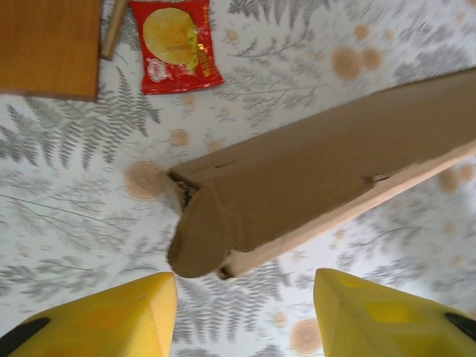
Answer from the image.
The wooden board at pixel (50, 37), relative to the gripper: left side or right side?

Left, no doubt.

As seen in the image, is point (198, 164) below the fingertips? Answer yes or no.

No.

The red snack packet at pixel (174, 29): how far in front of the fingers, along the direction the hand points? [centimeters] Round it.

That'd be 27 centimeters.

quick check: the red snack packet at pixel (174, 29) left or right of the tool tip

It's left for the red snack packet at pixel (174, 29).

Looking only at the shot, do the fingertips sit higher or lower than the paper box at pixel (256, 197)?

In the shot, the fingertips appear lower than the paper box at pixel (256, 197).

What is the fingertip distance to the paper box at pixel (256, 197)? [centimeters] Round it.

5 centimeters from the fingertips.

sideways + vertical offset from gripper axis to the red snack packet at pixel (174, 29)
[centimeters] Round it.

In gripper coordinates, pointing the fingers straight at the red snack packet at pixel (174, 29) calls for a shift of 7 centimeters to the left and 8 centimeters up.

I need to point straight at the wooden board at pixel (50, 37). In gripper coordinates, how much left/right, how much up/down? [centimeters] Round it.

The in-plane displacement from the gripper axis to the wooden board at pixel (50, 37) amounts to 18 centimeters to the left and 7 centimeters up.

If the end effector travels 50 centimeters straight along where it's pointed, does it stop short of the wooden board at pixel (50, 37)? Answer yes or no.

no

